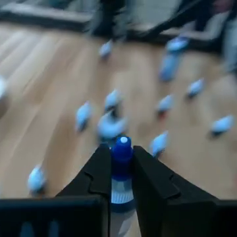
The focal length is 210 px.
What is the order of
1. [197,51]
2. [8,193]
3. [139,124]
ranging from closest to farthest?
1. [8,193]
2. [139,124]
3. [197,51]

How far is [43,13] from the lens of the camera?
2.589ft

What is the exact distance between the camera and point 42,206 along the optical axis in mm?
33

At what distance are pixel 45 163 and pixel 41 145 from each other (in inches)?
1.44

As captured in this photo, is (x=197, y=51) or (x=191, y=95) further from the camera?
(x=197, y=51)

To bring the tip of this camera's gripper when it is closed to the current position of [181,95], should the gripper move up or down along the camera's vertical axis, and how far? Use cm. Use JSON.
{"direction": "up", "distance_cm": 7.3}

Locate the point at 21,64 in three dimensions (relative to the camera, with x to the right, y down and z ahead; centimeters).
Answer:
(-23.9, -13.2, 51.0)

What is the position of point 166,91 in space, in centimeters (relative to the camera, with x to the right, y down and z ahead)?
(11.2, -6.5, 51.4)

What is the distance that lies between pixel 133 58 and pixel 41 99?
1.064 feet

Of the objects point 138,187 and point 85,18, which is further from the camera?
point 85,18

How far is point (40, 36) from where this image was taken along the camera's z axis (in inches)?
25.85

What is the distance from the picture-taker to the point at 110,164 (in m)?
0.08

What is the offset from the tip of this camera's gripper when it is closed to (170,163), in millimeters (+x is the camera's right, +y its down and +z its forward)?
(80, 52, 238)

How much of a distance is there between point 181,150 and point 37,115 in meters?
0.27

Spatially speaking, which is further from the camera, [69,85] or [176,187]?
[69,85]

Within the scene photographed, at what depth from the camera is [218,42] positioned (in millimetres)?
717

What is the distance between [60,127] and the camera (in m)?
0.37

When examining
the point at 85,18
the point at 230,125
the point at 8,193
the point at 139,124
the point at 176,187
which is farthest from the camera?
the point at 85,18

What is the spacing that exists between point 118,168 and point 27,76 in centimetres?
44.9

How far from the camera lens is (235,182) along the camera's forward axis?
335 mm

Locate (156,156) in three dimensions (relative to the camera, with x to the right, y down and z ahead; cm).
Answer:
(6.2, 6.2, 34.7)

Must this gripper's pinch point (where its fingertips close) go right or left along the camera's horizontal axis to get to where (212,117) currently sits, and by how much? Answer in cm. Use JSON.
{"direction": "right", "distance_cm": 19.5}

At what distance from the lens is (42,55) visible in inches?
22.29

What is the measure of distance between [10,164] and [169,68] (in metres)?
0.41

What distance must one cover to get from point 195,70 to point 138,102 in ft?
0.86

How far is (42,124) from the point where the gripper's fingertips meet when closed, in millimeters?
293

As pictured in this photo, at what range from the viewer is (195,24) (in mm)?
737
